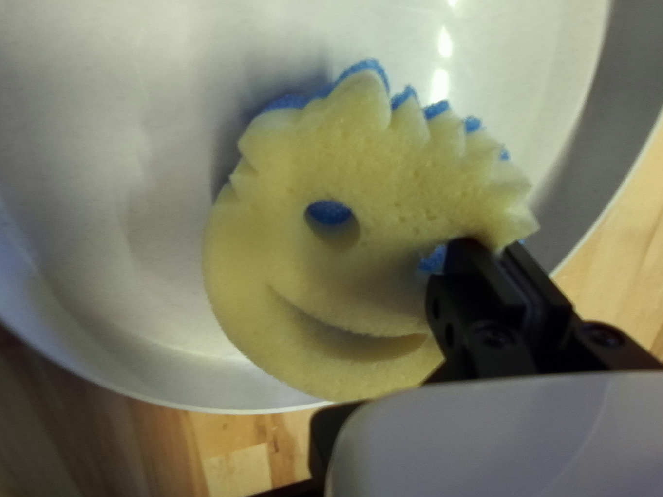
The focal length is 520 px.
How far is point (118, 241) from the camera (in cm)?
18.7
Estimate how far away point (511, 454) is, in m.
0.067
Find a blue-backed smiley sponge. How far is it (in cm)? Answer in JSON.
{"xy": [390, 174], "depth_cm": 13.8}
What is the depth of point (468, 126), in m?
0.137
